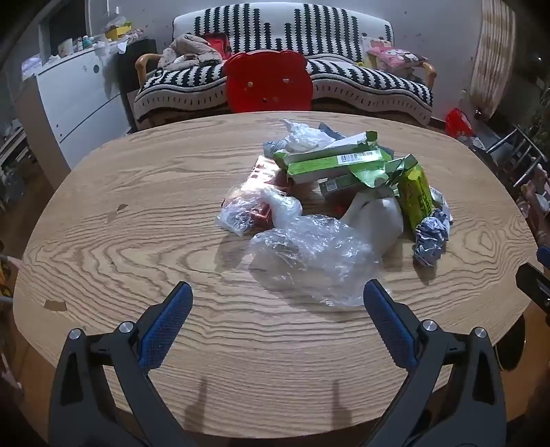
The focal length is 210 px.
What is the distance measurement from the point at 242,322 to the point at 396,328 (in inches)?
5.26

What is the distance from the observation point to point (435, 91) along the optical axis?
4.336ft

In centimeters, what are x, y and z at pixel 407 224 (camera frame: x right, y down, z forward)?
(17.0, 0.1, 23.5)

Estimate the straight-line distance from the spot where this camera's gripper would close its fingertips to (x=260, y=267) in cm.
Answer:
7.3

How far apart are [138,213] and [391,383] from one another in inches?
13.81

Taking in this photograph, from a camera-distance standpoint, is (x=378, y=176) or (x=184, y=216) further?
(x=184, y=216)

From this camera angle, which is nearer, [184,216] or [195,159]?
[184,216]

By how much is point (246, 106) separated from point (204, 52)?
740 mm

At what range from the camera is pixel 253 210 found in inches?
8.37

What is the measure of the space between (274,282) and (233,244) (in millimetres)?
60

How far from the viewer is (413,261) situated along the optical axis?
0.201m

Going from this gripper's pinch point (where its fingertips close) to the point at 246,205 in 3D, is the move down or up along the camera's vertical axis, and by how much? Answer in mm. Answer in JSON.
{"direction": "up", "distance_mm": 53}

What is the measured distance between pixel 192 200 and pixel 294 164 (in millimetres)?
137

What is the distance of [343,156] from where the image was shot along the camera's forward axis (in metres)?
0.200

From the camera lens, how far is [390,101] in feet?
2.745

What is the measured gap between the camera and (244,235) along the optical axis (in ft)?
0.740

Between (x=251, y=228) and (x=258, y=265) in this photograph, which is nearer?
(x=258, y=265)

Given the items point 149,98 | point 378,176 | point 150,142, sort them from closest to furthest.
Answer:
1. point 378,176
2. point 150,142
3. point 149,98

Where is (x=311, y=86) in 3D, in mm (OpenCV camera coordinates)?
(134, -524, 678)

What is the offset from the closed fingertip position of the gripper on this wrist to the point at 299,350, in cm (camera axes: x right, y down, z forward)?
(1.9, 7.1, 2.1)

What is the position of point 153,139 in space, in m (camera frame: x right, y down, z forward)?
(-0.267, -0.183, 0.380)

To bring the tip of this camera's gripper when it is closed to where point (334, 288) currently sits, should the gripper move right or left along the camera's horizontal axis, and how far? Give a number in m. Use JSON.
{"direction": "right", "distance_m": 0.050}

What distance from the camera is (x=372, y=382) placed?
12.8 cm

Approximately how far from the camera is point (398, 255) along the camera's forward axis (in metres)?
0.207

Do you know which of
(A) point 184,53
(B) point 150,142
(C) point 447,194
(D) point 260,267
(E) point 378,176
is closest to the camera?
(E) point 378,176

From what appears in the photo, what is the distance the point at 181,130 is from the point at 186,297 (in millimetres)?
412

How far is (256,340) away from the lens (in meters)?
0.158
